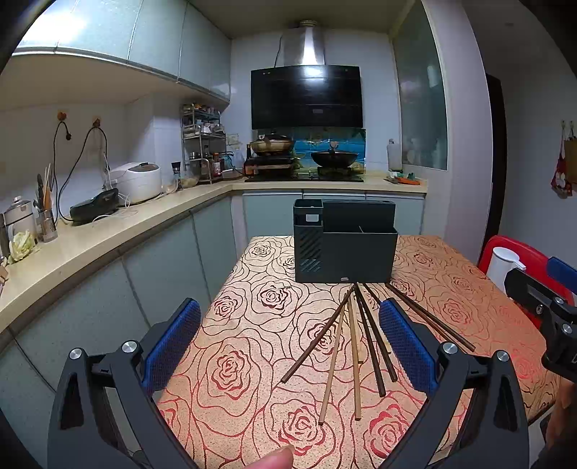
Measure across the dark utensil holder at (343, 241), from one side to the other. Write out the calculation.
Actual span ≈ 16.6 cm
Edges: (345, 201), (345, 282)
Apparent span = 282 - 201 = 81 px
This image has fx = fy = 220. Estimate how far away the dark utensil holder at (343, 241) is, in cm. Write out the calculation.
Distance from the camera = focal length · actual span / apparent span = 220 · 16.6 / 81 = 45.1 cm
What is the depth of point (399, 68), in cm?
121.8
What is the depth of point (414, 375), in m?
0.067
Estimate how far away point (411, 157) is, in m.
1.353
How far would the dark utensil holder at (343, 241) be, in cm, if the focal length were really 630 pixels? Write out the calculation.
Distance from the camera = focal length · actual span / apparent span = 630 · 16.6 / 81 = 129.1 cm
